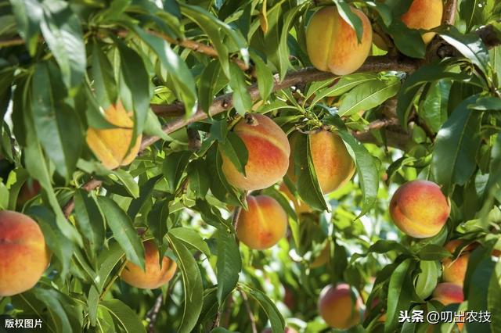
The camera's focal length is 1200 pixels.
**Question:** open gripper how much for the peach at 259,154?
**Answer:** 2.9 inches.

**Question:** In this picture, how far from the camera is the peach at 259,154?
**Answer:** 45.9 inches.

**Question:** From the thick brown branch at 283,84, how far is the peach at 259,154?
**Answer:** 2.8 inches.

